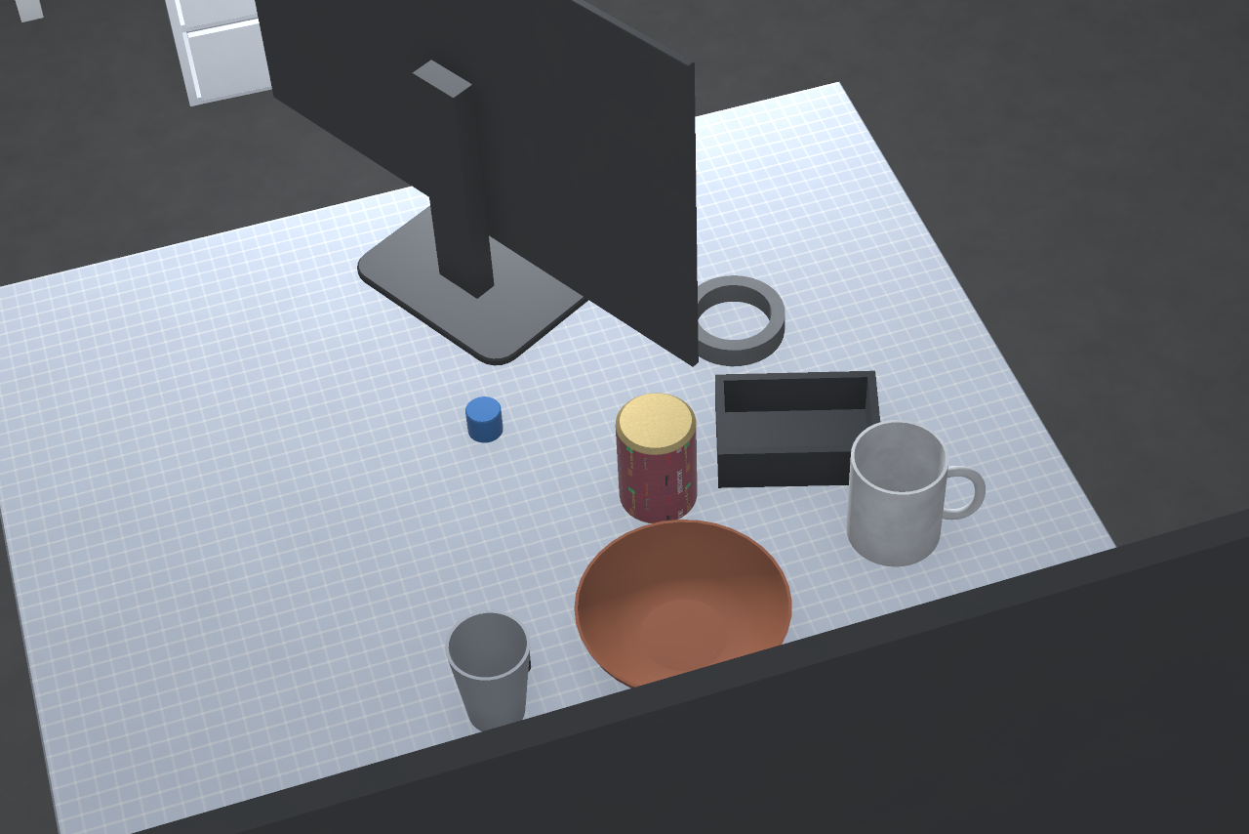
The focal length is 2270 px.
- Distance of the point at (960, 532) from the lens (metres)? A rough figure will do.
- 2.1 metres
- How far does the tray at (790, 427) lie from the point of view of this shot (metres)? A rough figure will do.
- 2.2 metres
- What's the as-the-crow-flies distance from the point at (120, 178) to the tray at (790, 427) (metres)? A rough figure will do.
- 1.8 metres
